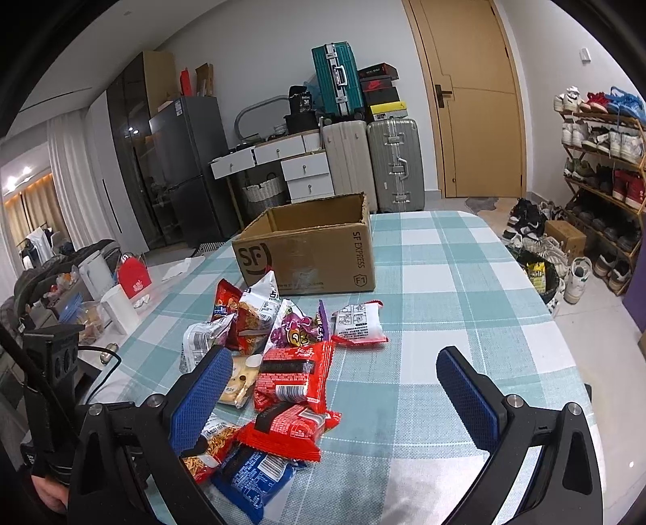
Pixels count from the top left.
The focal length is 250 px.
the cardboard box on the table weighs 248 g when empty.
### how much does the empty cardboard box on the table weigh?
248 g

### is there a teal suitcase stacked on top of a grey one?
yes, there is

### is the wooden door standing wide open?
no, it's closed

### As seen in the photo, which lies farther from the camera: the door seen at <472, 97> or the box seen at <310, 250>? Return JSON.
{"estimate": "door"}

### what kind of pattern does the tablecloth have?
it has a checked pattern in blue-green and white.

